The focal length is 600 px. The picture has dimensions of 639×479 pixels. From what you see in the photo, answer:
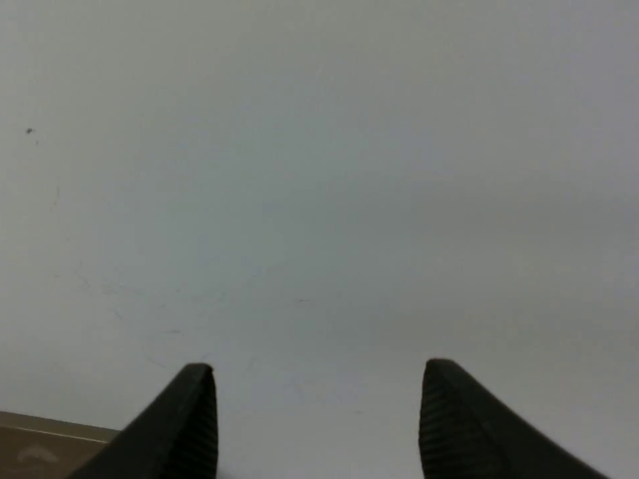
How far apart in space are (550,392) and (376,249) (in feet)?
0.482

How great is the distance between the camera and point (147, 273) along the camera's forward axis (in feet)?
1.240

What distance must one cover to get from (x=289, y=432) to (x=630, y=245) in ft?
0.918

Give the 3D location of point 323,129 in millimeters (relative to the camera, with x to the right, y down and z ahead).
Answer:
(2, -53, 292)

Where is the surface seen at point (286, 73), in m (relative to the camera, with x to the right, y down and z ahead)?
(-0.015, -0.076, 0.278)

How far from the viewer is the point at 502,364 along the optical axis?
1.193 ft

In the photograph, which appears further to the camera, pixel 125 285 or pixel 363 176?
pixel 125 285

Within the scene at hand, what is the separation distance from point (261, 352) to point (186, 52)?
20.8 centimetres

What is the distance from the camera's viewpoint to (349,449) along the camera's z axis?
46.2 cm

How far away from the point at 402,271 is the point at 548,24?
0.142 m

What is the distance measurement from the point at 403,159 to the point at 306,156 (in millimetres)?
47

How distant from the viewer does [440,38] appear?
0.843ft

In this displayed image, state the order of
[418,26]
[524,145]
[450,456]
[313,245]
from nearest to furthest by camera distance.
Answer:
1. [450,456]
2. [418,26]
3. [524,145]
4. [313,245]

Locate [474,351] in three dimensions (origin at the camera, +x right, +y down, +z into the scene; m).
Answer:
(0.092, 0.067, 0.361)

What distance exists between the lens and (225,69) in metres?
0.282

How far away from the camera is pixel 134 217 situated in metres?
0.348

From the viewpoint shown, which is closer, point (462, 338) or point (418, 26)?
point (418, 26)

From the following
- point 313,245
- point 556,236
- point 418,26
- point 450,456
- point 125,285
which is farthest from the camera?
point 125,285

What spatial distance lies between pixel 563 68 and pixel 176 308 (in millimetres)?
266

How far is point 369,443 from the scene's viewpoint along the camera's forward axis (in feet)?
1.478

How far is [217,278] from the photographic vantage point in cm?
36.7

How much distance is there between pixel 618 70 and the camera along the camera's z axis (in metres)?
0.253

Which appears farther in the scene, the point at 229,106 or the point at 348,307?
the point at 348,307
